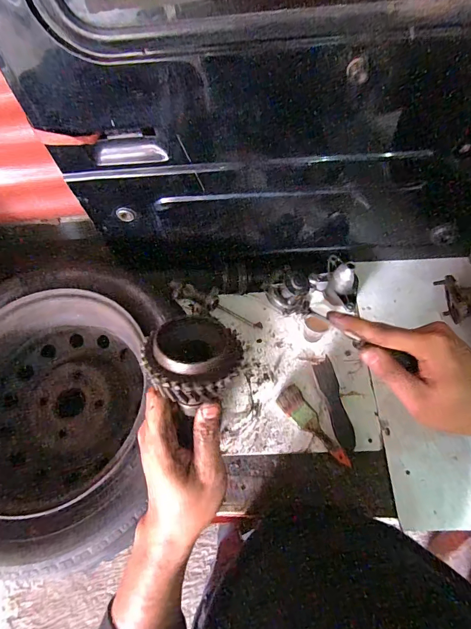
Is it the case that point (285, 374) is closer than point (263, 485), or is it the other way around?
point (263, 485)

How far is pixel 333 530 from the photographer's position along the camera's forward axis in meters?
0.681

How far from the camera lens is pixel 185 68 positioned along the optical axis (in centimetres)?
53.7

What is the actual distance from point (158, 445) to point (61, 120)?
49.4 cm

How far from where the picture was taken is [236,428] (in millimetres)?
753

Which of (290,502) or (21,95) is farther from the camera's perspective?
(290,502)

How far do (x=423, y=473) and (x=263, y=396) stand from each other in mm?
326

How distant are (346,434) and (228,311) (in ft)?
1.173

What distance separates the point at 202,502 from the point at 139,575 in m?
0.090

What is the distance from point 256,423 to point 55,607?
1.032 metres

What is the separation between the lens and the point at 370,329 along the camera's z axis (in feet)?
1.031

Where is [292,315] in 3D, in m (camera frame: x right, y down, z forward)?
(0.126, 0.002, 0.824)

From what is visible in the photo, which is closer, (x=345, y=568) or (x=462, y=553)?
(x=345, y=568)

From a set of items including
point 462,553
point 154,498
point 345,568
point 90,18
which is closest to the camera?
point 154,498

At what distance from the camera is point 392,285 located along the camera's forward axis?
0.853 metres

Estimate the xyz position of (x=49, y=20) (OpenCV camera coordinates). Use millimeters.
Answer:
(-211, -333, 424)

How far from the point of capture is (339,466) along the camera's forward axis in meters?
0.710

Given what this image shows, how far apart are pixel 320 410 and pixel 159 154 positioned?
0.557 metres

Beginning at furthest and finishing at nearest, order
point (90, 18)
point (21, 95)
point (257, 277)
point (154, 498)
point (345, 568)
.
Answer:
point (257, 277) > point (345, 568) > point (21, 95) > point (90, 18) > point (154, 498)

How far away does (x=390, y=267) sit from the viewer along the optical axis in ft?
2.782

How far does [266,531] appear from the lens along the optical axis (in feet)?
2.255

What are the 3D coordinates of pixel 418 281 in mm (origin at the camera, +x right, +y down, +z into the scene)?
(409, -73, 836)

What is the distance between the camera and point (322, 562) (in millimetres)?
665
